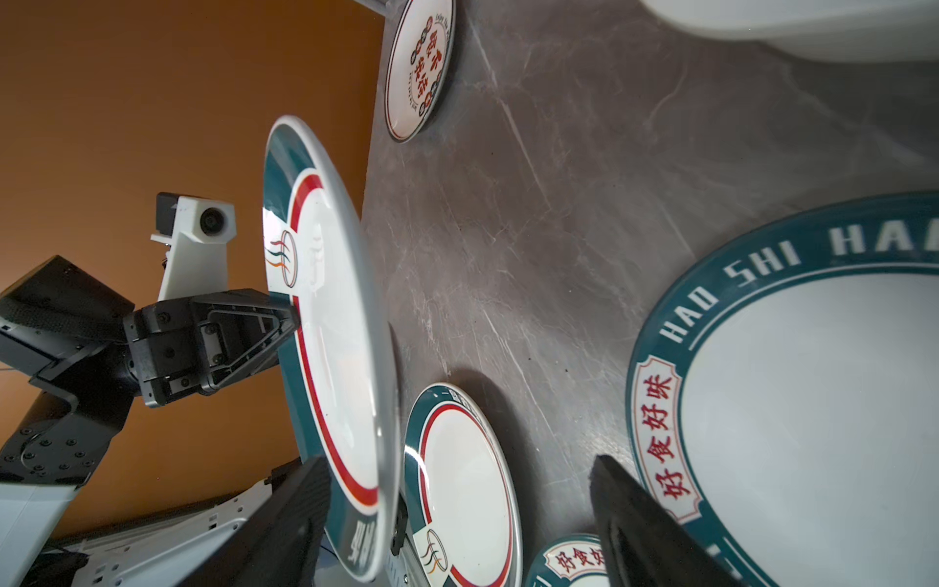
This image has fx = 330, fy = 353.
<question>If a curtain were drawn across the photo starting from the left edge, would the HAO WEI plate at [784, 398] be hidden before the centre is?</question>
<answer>no</answer>
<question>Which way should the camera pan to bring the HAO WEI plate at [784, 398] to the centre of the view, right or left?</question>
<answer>right</answer>
